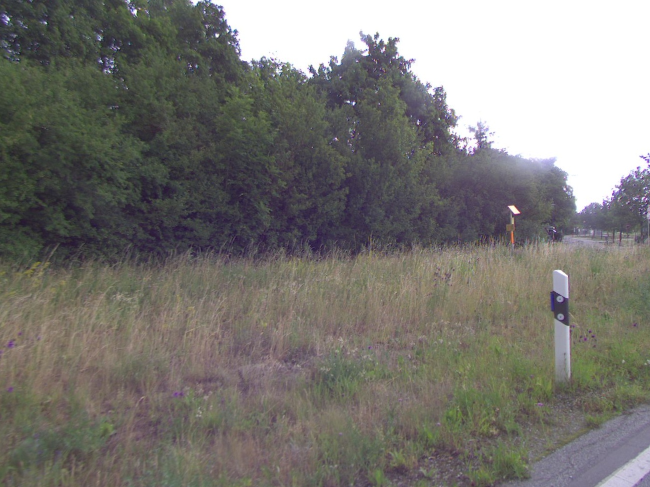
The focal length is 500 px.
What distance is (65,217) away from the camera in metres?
12.3

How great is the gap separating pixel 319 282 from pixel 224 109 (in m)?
7.30

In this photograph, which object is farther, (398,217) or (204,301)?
(398,217)

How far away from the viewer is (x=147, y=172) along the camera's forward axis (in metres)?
11.9

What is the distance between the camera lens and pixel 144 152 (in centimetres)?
1305

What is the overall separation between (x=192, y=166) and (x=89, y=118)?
3.06m

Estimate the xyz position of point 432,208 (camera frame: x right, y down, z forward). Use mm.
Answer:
(4131, -1316, 18785)

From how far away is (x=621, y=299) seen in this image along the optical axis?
922 cm

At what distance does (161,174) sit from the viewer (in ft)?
39.9

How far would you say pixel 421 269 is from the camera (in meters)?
10.4

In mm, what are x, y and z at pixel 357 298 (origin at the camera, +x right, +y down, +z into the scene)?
(561, 897, 8419)

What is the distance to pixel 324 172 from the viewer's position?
17632mm

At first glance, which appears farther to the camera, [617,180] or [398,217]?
[617,180]

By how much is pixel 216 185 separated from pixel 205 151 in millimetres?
993

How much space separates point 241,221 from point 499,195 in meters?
11.7

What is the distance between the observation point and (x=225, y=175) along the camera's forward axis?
14.2 metres

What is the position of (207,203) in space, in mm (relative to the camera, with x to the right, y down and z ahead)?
(-3195, -1070, 13659)

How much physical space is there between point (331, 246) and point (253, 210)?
294 centimetres

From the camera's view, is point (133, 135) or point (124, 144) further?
point (133, 135)

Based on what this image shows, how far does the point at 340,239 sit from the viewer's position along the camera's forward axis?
640 inches

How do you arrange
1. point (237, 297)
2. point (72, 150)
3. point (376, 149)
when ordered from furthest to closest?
point (376, 149)
point (72, 150)
point (237, 297)

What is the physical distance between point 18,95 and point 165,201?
3561mm

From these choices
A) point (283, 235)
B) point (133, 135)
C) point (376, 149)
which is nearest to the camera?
point (133, 135)
